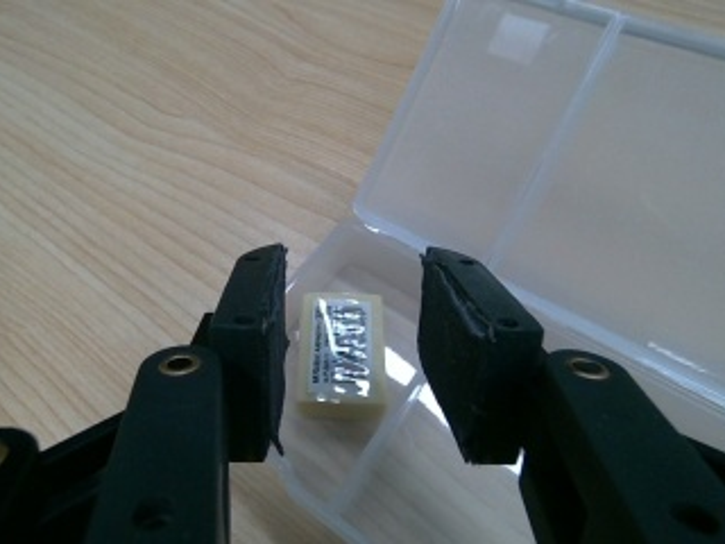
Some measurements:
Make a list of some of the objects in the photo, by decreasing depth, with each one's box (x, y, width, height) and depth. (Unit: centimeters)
- small beige eraser: [297, 292, 90, 127]; 12.5 cm
- black plastic part: [419, 247, 125, 218]; 8.8 cm
- black plastic part: [86, 347, 143, 197]; 6.1 cm

